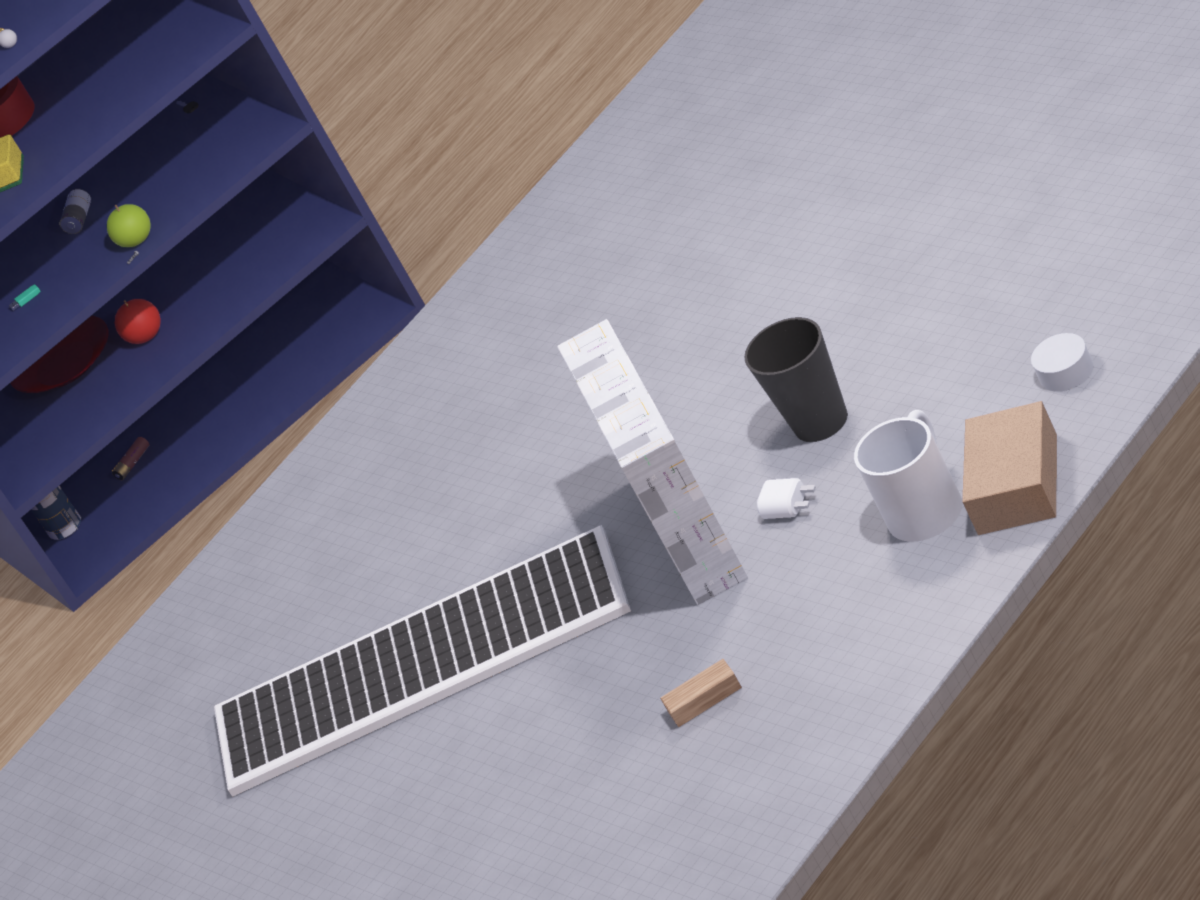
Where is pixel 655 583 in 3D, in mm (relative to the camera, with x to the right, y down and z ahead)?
(54, 130, 3579)

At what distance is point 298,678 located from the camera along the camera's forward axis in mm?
3667

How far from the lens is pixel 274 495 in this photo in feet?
12.923

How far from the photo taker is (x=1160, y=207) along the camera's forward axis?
12.091ft

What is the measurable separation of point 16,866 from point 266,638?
343 mm

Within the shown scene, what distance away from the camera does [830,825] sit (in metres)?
3.244

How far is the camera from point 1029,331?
11.900 ft

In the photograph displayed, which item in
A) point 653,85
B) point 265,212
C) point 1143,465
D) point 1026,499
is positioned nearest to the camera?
point 1026,499

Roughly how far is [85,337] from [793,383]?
1982 millimetres

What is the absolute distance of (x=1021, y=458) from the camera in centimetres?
342.2

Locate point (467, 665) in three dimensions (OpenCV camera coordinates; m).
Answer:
(-0.129, 0.210, 3.576)

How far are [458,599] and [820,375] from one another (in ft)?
1.402

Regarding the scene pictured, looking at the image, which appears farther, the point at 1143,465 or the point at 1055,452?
the point at 1143,465

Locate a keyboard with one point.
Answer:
[419,660]

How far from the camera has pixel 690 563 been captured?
11.479 feet

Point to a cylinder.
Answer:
(1062, 362)

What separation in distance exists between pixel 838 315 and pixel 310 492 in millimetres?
602

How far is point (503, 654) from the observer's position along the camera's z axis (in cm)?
357.1

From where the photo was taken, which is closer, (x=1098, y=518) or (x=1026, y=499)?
(x=1026, y=499)
